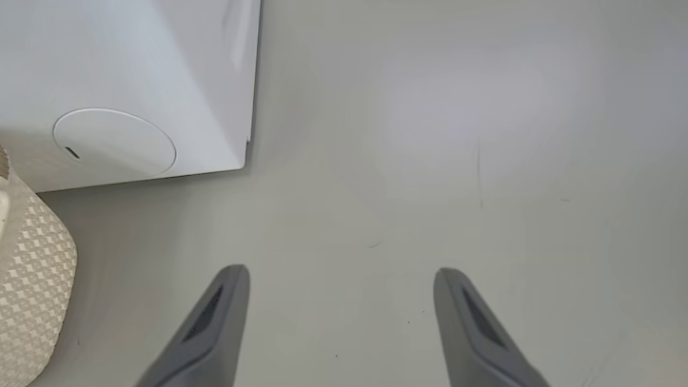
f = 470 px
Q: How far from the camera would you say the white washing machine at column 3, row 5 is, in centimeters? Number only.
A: 30
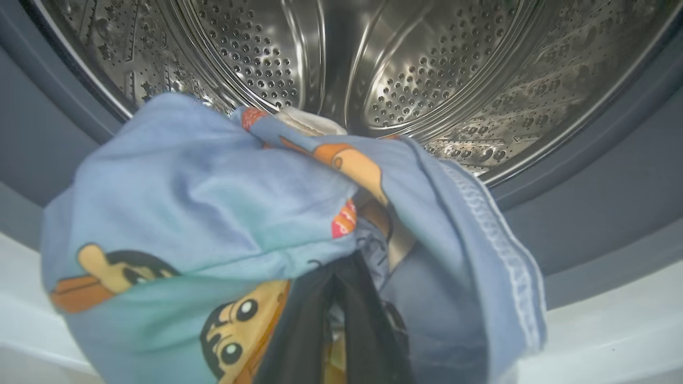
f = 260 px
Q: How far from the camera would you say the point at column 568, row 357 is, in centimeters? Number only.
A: 13
